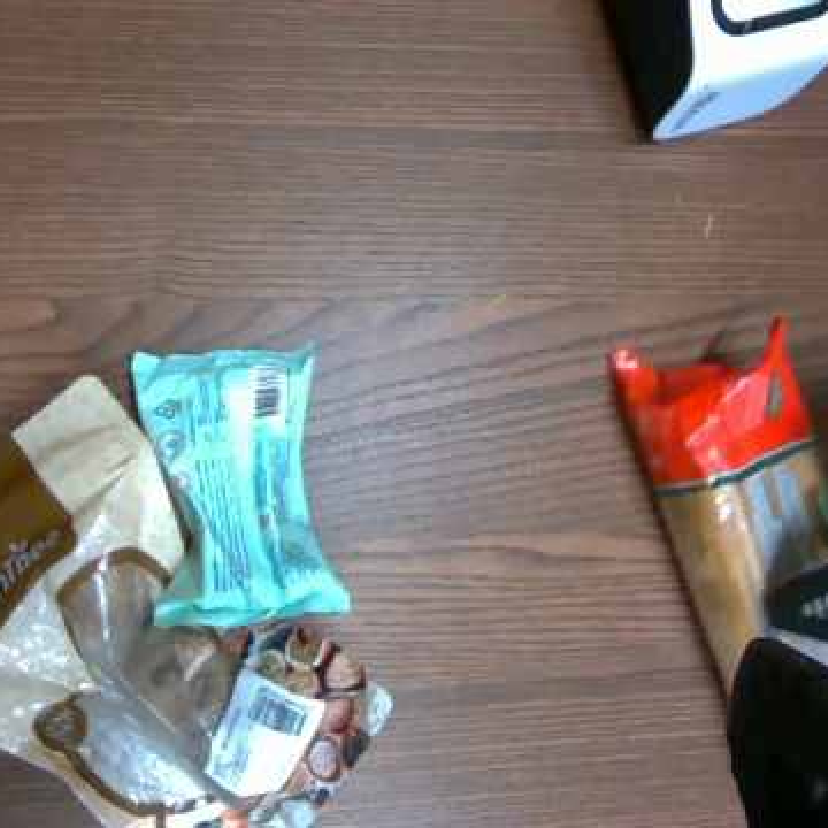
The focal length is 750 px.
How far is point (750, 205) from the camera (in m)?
0.414
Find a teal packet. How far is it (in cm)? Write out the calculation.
Position in the image: (221, 401)
Opposite edges: (227, 351), (254, 621)
Apparent span = √((254 − 227)² + (621 − 351)²) = 271 px
Real span ≈ 12.2 cm
Depth = focal length × real span ÷ apparent span = 750 × 12.2 ÷ 271 = 33.8 cm
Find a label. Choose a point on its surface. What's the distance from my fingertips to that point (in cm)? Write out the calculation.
Where the fingertips would meet: at (318, 680), depth ≈ 9.5 cm
Label: at (267, 727), depth ≈ 30.6 cm
Forward = object depth − fingertip depth = 30.6 − 9.5 = 21.1 cm
Right of the fingertips ≈ -2.3 cm
Down from the fingertips ≈ 9.4 cm
Distance = √(forward² + right² + down²) = √(21.1² + (-2.3)² + 9.4²) = 23.2 cm
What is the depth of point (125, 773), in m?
0.313
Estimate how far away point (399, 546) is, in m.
0.369
